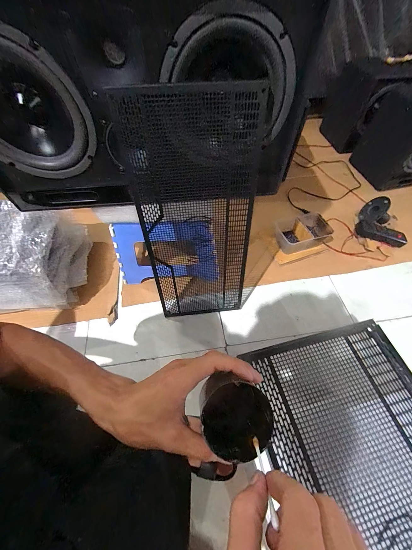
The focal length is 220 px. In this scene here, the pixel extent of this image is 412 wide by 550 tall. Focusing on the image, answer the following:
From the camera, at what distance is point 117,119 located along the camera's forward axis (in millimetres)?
352

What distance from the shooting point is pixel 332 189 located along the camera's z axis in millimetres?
951

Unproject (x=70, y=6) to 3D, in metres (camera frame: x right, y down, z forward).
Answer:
(-0.165, -0.326, 0.263)

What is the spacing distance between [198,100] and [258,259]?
53.5 centimetres

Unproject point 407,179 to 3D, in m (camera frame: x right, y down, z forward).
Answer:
(0.837, -0.396, 0.897)

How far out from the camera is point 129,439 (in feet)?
0.664

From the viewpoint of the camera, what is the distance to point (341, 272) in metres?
0.748

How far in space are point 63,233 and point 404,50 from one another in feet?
5.230

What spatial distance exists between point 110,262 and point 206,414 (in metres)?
0.666

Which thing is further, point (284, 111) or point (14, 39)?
point (284, 111)

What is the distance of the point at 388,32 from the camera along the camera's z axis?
95.0 cm

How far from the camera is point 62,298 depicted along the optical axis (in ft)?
2.014

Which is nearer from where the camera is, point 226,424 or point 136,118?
point 226,424

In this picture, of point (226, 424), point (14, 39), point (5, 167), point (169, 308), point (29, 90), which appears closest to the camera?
point (226, 424)

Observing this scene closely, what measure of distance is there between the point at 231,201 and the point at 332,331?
0.298m

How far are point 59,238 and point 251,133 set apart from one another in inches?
23.81

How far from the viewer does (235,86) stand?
311mm

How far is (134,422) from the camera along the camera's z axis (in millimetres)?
201

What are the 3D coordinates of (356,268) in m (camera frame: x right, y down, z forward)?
(0.522, -0.022, 0.750)

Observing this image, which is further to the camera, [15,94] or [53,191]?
[53,191]

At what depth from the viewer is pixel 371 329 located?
35.1 centimetres

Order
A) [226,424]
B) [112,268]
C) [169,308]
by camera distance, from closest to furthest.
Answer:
[226,424]
[169,308]
[112,268]

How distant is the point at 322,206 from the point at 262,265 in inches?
16.19
